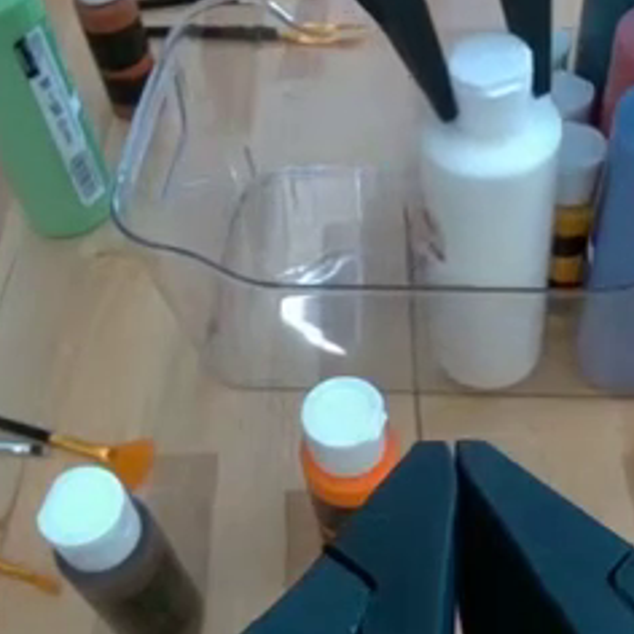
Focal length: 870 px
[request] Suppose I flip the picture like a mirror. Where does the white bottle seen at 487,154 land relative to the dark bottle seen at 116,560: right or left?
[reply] left
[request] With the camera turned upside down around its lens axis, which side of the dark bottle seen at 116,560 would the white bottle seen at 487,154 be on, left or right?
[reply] left
